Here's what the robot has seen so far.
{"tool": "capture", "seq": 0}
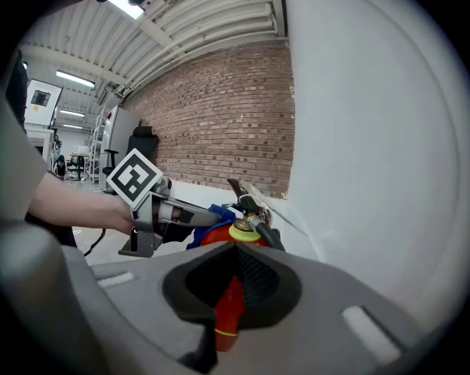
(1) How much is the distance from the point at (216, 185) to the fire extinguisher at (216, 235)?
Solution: roughly 1076 mm
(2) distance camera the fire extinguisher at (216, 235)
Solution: Roughly 160 mm.
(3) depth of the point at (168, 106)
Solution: 1421 mm, roughly.
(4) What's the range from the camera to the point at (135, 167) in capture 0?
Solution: About 131 mm from the camera.
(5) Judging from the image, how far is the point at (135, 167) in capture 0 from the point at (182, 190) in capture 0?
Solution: About 1328 mm.
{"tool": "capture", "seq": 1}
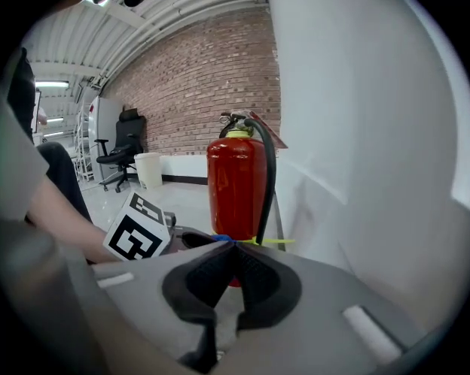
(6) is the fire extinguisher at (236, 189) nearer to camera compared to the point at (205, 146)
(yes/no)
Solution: yes
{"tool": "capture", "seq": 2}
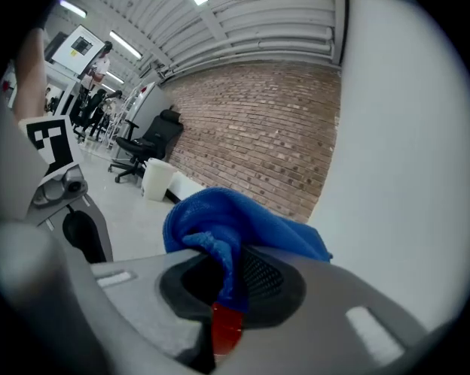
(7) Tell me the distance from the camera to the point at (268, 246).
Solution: It's 94 mm away.
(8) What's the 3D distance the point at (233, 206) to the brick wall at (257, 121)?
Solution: roughly 1197 mm
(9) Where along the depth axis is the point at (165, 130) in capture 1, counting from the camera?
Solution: Around 1287 mm.
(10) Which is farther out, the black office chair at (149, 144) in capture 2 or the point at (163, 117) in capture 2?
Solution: The point at (163, 117) in capture 2 is further away.
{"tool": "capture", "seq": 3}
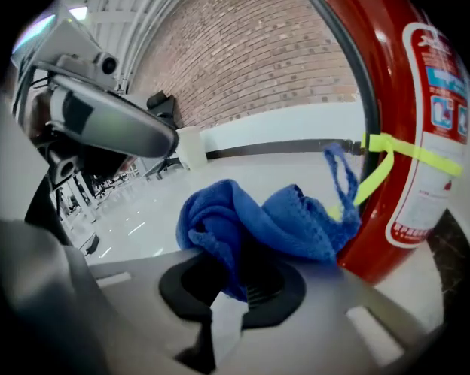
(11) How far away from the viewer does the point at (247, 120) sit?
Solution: It's 901 mm away.
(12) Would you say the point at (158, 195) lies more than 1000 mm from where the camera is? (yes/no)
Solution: no
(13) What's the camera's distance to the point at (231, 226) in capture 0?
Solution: I'd estimate 160 mm.
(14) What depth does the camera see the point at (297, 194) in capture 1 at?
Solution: That's 327 mm.
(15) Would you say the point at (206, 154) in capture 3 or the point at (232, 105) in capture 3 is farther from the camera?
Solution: The point at (206, 154) in capture 3 is the farther one.
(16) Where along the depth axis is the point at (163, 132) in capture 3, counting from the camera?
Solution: I'd say 62 mm.
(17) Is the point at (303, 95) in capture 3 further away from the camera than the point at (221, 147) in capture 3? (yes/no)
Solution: no
